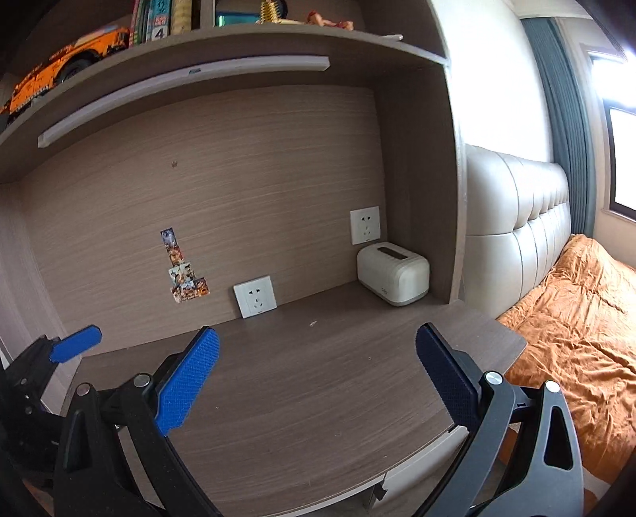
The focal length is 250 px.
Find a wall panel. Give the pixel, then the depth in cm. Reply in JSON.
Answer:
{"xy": [239, 179], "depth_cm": 44.7}

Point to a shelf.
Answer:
(223,40)

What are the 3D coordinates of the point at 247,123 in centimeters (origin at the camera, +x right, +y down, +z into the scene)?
(-13.9, -27.3, 41.3)

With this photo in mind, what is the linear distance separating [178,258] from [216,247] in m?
0.087

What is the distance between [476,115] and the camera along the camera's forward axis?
63.2cm

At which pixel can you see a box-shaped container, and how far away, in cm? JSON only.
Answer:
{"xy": [392, 273], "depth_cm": 48.0}

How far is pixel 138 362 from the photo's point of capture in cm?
39.4

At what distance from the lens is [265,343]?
448 millimetres

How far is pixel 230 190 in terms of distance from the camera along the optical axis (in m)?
0.447

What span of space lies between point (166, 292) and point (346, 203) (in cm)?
45.6

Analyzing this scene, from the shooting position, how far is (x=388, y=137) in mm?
507

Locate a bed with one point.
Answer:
[576, 338]

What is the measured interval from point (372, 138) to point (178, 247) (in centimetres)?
50.1

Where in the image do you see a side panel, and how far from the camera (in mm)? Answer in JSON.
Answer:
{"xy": [417, 191], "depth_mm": 482}

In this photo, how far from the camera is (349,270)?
2.024 feet

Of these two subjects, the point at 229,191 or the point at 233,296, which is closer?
the point at 229,191

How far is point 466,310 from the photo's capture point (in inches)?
17.41

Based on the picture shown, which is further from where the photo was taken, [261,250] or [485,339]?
[261,250]

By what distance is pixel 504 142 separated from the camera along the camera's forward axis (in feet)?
2.430

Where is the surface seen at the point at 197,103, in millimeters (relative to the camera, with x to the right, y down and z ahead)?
(-234, -307, 359)

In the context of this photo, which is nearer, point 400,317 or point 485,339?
point 485,339

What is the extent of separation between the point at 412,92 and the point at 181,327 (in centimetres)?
72.0
